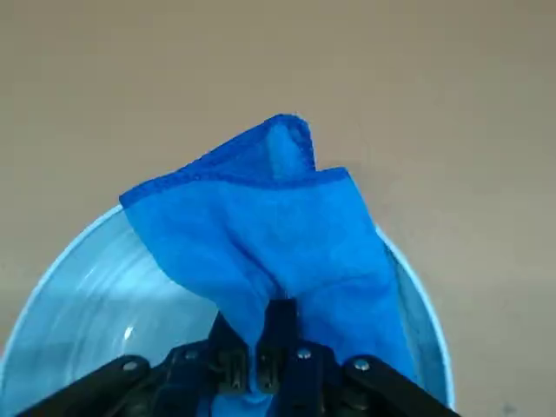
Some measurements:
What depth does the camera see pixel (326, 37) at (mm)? The camera is 228 mm from pixel (326, 37).
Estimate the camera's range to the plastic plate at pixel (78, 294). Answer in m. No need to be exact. It's about 0.16 m away.
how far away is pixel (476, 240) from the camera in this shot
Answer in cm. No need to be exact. Approximately 19 cm.
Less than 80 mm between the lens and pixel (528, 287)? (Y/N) N
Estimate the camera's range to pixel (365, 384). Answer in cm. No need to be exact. That's 8 cm.
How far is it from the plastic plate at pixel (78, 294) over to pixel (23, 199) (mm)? approx 72 mm
